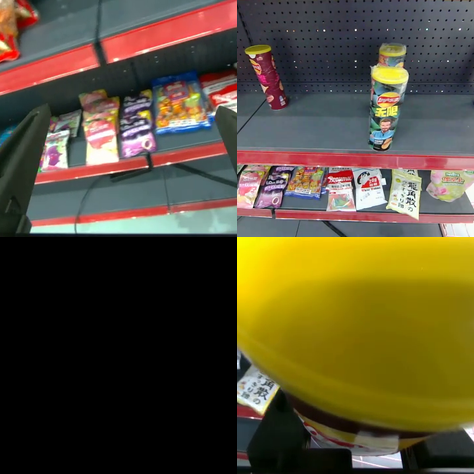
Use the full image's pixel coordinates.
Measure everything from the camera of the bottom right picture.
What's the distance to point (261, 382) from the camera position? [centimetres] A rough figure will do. 66
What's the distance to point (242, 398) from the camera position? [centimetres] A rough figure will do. 61
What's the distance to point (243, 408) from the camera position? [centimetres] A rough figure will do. 62
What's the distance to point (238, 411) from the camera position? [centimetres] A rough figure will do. 62
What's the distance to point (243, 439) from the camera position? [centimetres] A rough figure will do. 92
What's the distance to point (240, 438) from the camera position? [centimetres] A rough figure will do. 92
